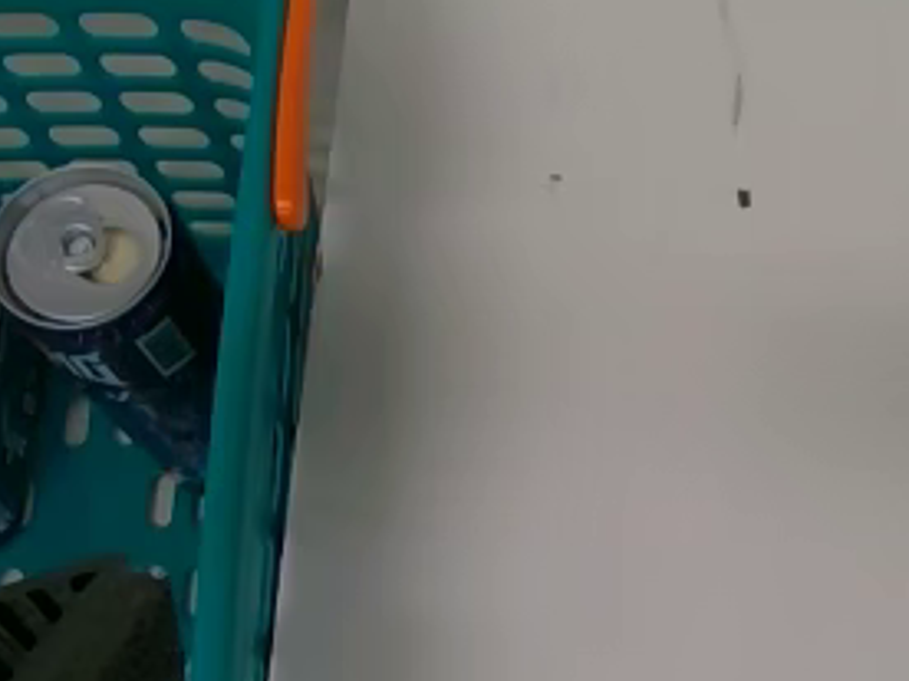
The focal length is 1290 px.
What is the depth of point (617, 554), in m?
0.355
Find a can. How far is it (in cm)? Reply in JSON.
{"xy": [93, 264], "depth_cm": 37.0}
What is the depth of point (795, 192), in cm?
39.3
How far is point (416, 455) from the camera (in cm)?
36.5
